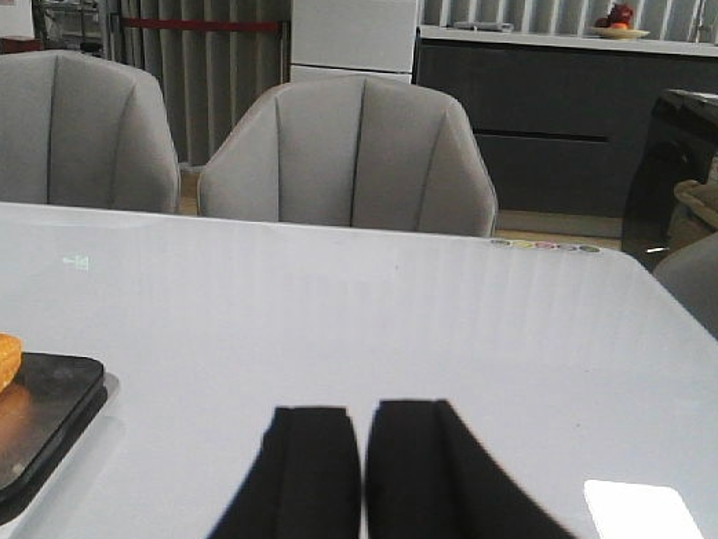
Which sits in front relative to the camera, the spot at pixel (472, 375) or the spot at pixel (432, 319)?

the spot at pixel (472, 375)

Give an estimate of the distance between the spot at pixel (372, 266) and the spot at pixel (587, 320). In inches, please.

9 inches

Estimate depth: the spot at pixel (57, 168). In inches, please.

46 inches

